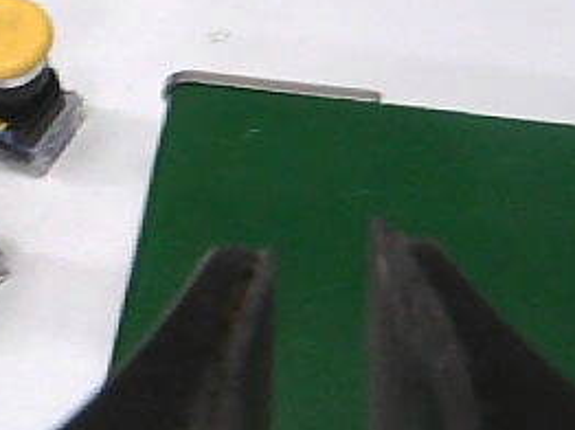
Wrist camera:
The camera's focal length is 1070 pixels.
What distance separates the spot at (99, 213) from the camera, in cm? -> I'd estimate 44.5 cm.
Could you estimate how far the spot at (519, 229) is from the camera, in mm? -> 369 mm or so.
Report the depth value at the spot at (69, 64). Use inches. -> The depth is 18.9 in.
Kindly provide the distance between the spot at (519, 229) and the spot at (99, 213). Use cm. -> It comes to 17.3 cm.
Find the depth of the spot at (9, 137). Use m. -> The camera is 0.430 m from the spot at (9, 137).
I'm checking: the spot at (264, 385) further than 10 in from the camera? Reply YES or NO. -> NO
